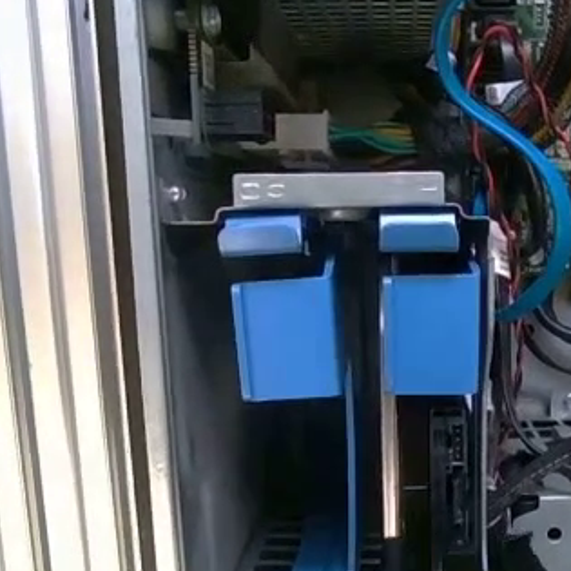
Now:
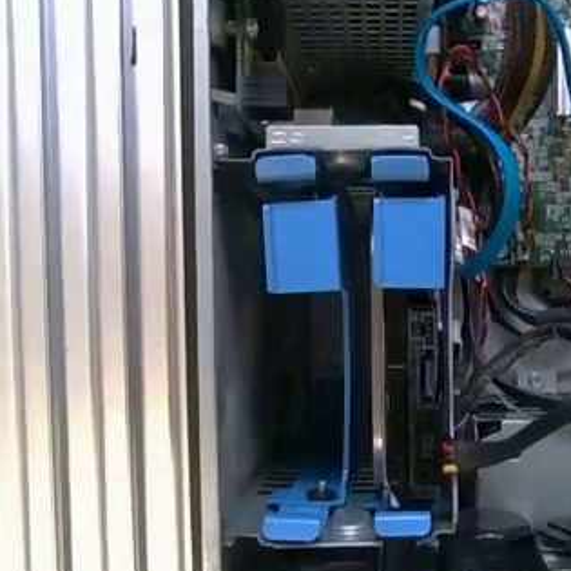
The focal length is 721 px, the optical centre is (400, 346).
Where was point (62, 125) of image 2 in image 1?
[5, 103]
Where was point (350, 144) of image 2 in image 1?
[351, 197]
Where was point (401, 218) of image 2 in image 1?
[420, 302]
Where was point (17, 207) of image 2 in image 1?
out of view
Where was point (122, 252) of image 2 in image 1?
[86, 256]
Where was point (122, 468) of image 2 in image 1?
[101, 500]
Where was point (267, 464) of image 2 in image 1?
[260, 532]
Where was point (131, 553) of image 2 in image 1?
out of view
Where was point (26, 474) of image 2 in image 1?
out of view
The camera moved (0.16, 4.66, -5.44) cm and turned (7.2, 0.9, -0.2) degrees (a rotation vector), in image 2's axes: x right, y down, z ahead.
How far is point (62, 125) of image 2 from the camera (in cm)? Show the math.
Match in image 1: (5, 103)
Lens distortion: too large to triangulate
Depth by eye ~ 35.5 cm
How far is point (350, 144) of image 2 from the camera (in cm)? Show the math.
Match in image 1: (351, 197)
Lens distortion: small
With the camera's turn undone = (351, 197) rotated by (-7.2, -0.9, 0.2) degrees = (341, 289)
Disparity in y = 289 - 144 = 145 px
Pixels from centre = 289 - 346 = -57 px
Depth = (focal length * move down - pixels from centre * move ahead) / disparity = (721 * 4.66 - (-57) * (-5.44)) / 145 = (3359.86 - 310.08) / 145 = 3049.78 / 145 = 21.0 cm
